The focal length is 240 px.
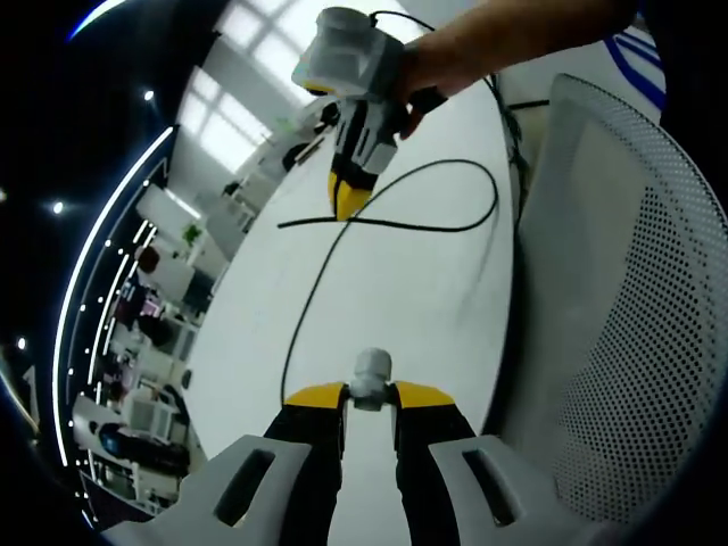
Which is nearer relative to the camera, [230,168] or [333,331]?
[333,331]

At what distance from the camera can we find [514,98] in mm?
1424

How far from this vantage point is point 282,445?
52 millimetres

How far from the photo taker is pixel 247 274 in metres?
0.82

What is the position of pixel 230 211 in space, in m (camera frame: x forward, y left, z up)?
(2.773, 1.845, 0.852)

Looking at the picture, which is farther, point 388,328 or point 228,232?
point 228,232

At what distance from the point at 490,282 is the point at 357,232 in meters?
0.32

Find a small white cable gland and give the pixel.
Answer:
(370, 374)

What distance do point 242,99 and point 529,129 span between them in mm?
3247

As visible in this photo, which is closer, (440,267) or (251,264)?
(440,267)

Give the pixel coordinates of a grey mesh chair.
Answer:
(614, 286)

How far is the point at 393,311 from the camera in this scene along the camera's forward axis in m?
0.36

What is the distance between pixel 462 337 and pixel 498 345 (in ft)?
0.16

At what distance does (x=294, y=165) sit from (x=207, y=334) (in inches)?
45.57

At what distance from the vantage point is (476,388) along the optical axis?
0.763 ft

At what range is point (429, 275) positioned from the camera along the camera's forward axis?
0.35 m

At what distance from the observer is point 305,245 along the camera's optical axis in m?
0.65

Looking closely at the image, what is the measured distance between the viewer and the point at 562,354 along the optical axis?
0.610 ft

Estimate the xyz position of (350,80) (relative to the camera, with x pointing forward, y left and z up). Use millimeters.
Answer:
(128, 12, 136)
